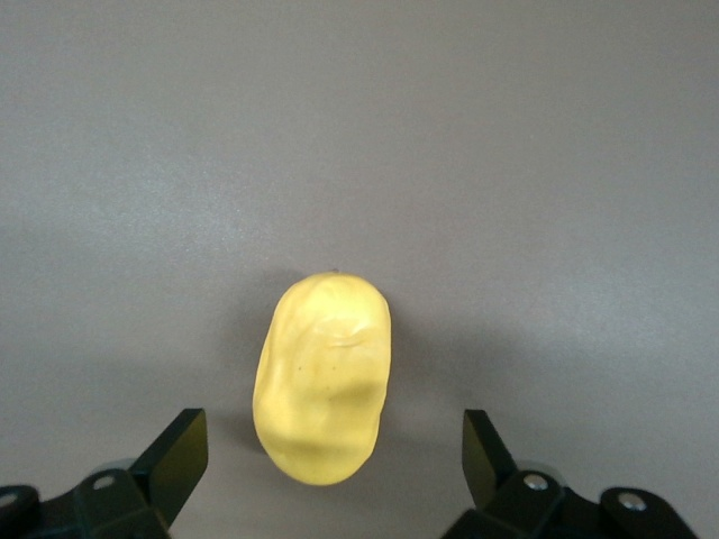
Query: Next, the distance between the table at (x=322, y=180) and the surface at (x=309, y=355).
Result: Around 3.9 inches.
Query: Depth to the surface at (x=396, y=446), please.
Result: Around 8.6 inches.
Query: How far off is the surface at (x=396, y=446) from the surface at (x=666, y=271)?
Result: Around 6.9 inches.
Query: Is the surface at (x=309, y=355) or is the table at (x=322, y=180) the farther one from the camera?
Result: The table at (x=322, y=180).
Query: Depth reading at the surface at (x=178, y=353)?
Result: Around 8.4 inches.
Query: How far does the surface at (x=97, y=238) sit from the surface at (x=404, y=29)?
Result: Around 7.6 inches.
